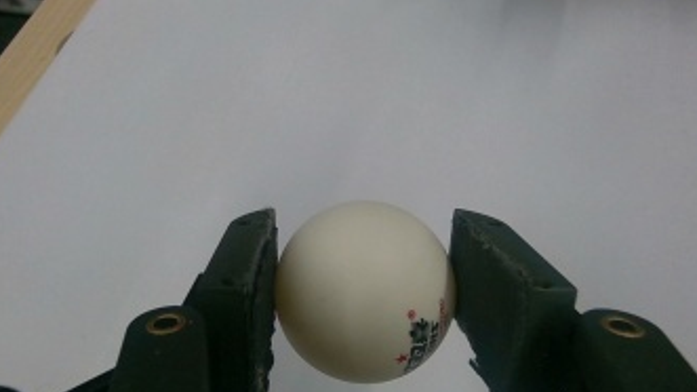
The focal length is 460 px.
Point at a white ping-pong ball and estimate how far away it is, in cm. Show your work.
Position in the image: (363, 275)
Opposite edges: (365, 203), (365, 382)
Apparent span = 382 − 203 = 179 px
Physical span ≈ 3.2 cm
Depth = focal length × physical span ÷ apparent span = 460 × 3.2 ÷ 179 = 8.2 cm
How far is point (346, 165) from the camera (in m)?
0.306
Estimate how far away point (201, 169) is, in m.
0.324
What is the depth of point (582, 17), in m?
0.325
